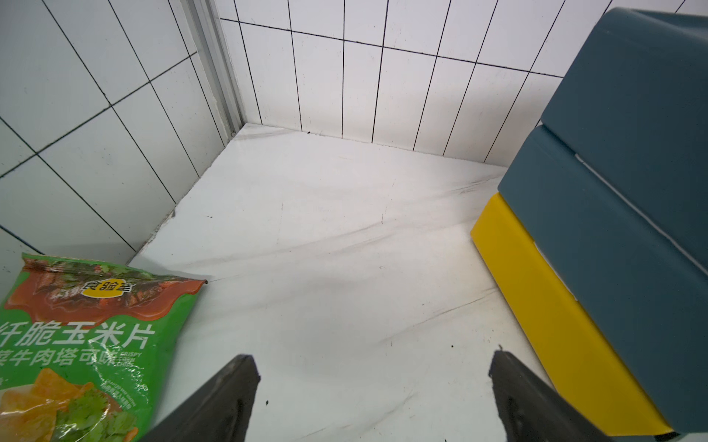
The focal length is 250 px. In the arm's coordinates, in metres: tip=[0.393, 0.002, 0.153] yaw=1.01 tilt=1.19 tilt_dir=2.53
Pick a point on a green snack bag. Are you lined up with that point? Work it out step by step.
Green snack bag: at (92, 318)
Where the gripper would land if it went straight down: (342, 409)
Error right in the image ~ -0.186 m
Error up in the image ~ 0.044 m
Image right, in the arm's axes = (cos(yaw), sin(yaw)) = (cos(1.01), sin(1.01)) = (0.532, 0.847)
Image up, in the arm's axes = (-sin(yaw), cos(yaw)) = (-0.847, 0.532)
Move = error right * image right + error up * image up = -0.186 * (0.532, 0.847) + 0.044 * (-0.847, 0.532) = (-0.136, -0.134) m
Goal = tip + move = (0.393, 0.002) + (-0.136, -0.134) = (0.257, -0.132) m
Length of the move = sqrt((-0.136)**2 + (-0.134)**2) = 0.191 m
Lined up (within 0.02 m)? 0.191 >= 0.02, so no
